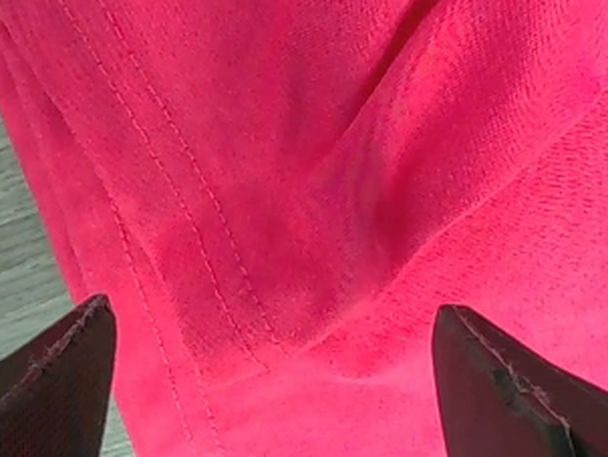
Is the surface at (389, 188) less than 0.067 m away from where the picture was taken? Nope.
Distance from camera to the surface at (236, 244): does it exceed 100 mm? Yep.
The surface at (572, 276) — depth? 17.2 cm.
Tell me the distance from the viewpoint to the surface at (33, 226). 18.4 cm.
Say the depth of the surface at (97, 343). 13.5 cm.
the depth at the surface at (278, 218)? 16.9 cm.
